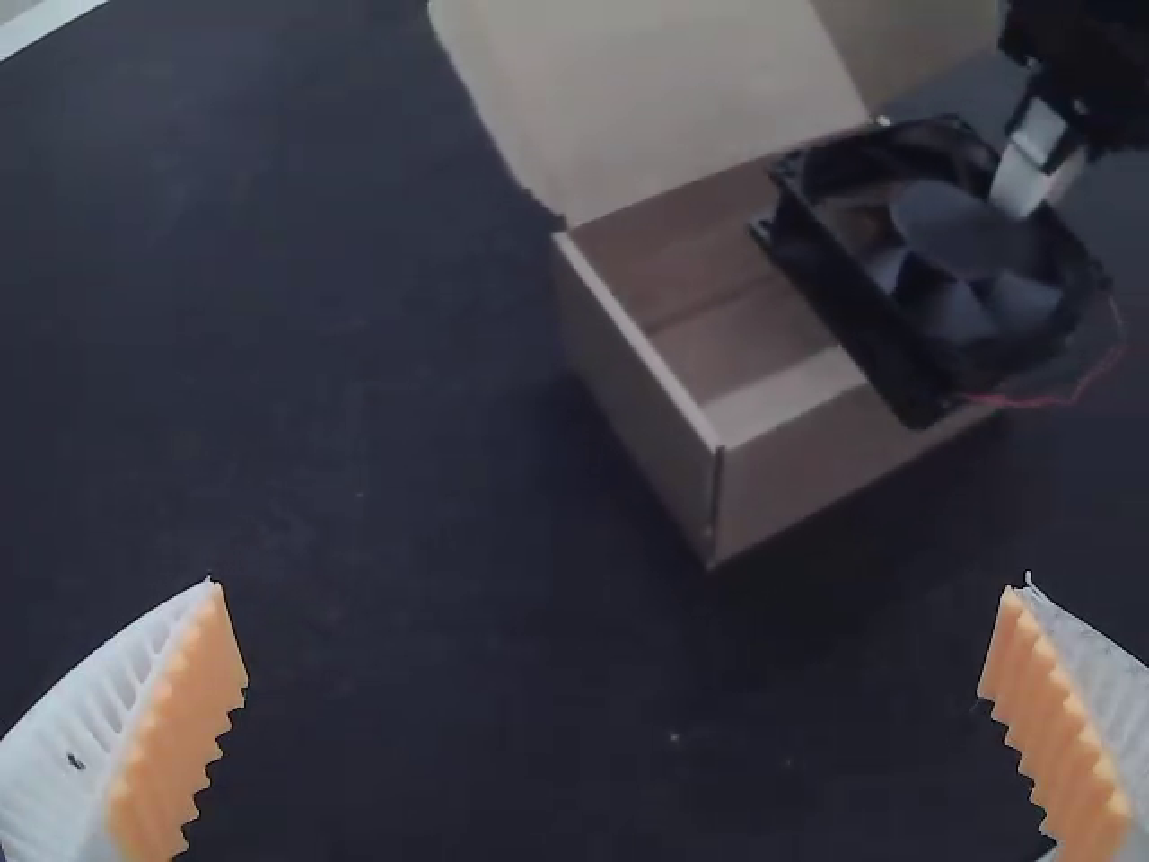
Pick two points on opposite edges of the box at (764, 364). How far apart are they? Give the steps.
True size ~ 15.3 cm
Endpoints: (655, 195), (849, 494)
Size in pixels = sqrt((849 - 655)**2 + (494 - 195)**2) = 356 px
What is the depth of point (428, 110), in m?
0.592
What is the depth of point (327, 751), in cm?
37.2
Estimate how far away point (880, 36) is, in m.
0.416
